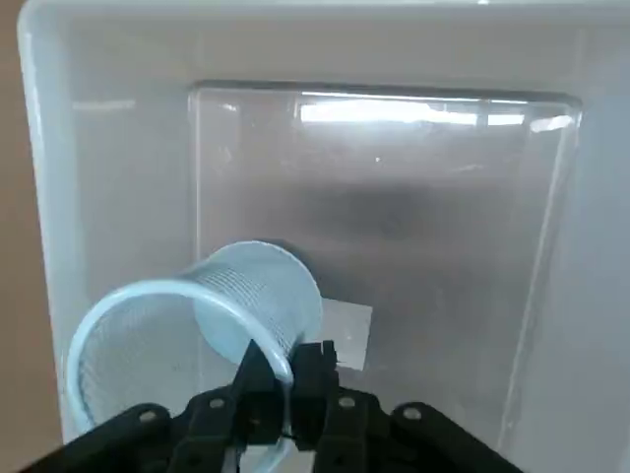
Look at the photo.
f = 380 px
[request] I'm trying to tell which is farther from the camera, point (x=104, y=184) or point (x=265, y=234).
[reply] point (x=265, y=234)
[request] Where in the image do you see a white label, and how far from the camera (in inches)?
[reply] (x=349, y=334), 9.7 inches
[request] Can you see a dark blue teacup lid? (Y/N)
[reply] N.
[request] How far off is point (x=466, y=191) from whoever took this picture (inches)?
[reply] 8.5
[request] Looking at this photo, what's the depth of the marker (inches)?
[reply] Not visible.
